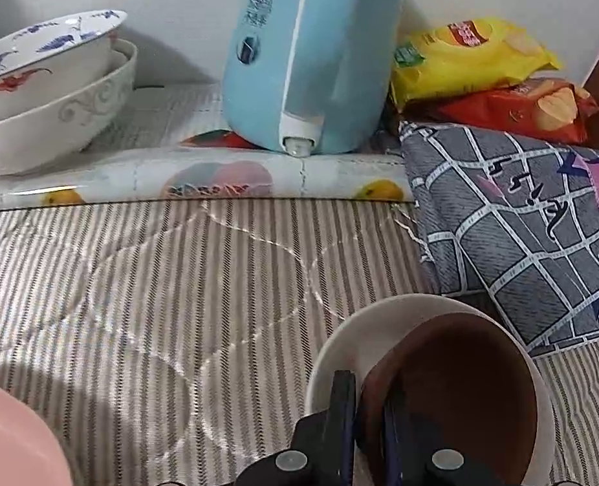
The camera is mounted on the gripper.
The distance separating the fruit-printed cloth at (132,176) and the yellow snack bag at (469,56) is roughly 31.1 centimetres.
From the look of it, the fruit-printed cloth at (132,176) is 27.0 centimetres from the camera.
The depth at the surface at (249,242) is 27.4 centimetres.
The yellow snack bag at (469,56) is at a depth of 32.5 centimetres.
Of the larger white bowl at (42,124) and the small brown bowl at (462,402), nearest the camera position is the small brown bowl.
Depth-wise, the surface at (162,21) exceeds the surface at (377,92) by 4.9 centimetres.
The range from the camera to the light blue kettle at (317,27) is 19.8 centimetres.
The surface at (215,355) is at a depth of 21.9 centimetres.
